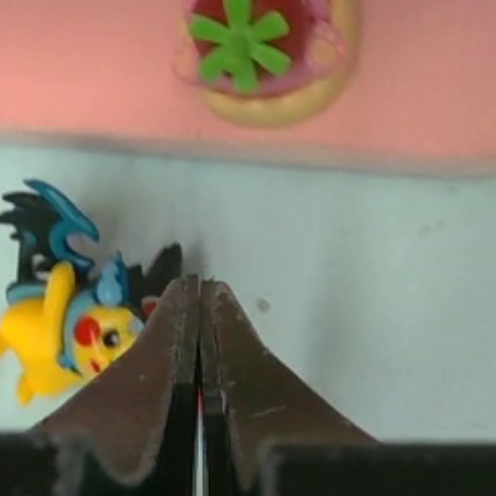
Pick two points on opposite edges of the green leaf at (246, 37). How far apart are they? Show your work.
Real span ≈ 2.4 cm
Opposite edges: (199, 66), (282, 16)
Apparent span = √((282 - 199)² + (66 - 16)²) = 97 px
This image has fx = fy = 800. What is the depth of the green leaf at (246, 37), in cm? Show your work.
Depth = focal length × real span / apparent span = 800 × 2.4 / 97 = 19.8 cm
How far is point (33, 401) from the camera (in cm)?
26.5
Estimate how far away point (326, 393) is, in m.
0.244
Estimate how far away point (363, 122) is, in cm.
23.5
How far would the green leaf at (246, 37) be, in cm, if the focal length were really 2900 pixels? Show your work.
Depth = focal length × real span / apparent span = 2900 × 2.4 / 97 = 71.8 cm
